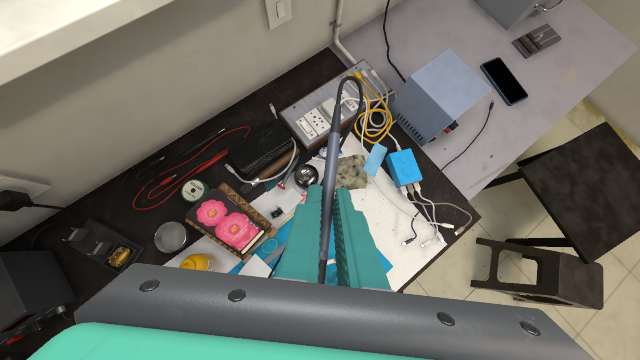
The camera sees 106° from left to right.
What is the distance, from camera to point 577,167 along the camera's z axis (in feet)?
3.303

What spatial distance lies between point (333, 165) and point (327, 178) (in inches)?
0.50

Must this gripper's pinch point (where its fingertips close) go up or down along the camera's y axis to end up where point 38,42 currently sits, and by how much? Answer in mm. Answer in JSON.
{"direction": "up", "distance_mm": 108}

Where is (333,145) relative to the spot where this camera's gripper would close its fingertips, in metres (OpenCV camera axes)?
(0.006, -0.047, 0.006)

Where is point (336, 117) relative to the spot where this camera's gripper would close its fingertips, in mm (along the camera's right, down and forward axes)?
(9, -74, 14)

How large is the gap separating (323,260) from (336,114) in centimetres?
12.8

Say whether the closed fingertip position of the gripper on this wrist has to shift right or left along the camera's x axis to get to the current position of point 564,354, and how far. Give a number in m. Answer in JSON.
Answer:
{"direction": "right", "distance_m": 0.056}

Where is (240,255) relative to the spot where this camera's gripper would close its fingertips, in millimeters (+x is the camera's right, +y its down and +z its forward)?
(-185, 153, 336)

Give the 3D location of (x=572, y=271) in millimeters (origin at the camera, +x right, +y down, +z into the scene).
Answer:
(966, 350, 927)

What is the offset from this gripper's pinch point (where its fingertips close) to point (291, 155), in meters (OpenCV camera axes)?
(-0.078, -0.078, 0.402)

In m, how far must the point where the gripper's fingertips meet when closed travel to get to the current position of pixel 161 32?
0.419

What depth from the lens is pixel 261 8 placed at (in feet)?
1.577

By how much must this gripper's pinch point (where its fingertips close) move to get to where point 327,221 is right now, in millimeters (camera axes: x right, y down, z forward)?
(0, 17, -9)

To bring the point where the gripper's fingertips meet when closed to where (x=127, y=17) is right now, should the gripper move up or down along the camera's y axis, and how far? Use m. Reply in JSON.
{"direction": "up", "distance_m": 0.138}

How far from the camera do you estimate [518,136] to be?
26.66 inches

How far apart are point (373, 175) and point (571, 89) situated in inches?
26.62

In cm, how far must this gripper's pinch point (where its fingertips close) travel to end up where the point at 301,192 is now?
40.3

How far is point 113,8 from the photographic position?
6.75 inches

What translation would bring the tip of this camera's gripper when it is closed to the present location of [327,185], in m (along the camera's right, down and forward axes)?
(0.000, -0.012, -0.002)

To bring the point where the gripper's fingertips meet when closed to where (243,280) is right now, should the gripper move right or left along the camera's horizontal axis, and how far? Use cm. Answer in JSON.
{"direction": "left", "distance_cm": 2.9}
